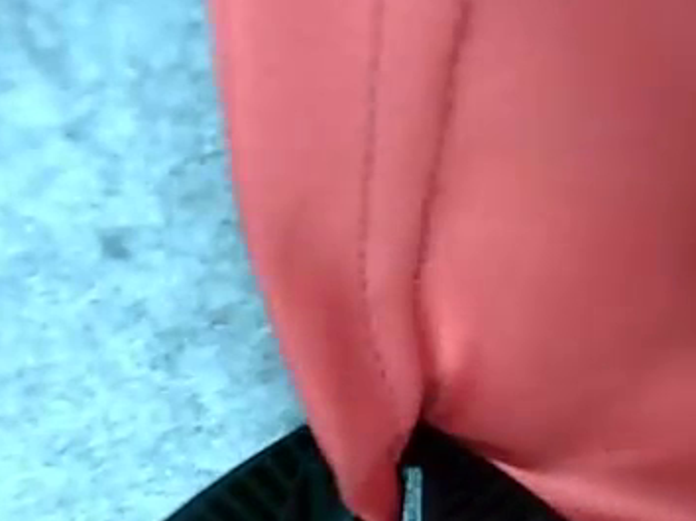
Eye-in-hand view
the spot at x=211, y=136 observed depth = 102 millimetres.
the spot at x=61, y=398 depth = 119 millimetres.
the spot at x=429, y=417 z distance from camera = 125 millimetres.
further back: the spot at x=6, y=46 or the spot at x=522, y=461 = The spot at x=522, y=461.
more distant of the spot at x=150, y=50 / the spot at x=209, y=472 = The spot at x=209, y=472.
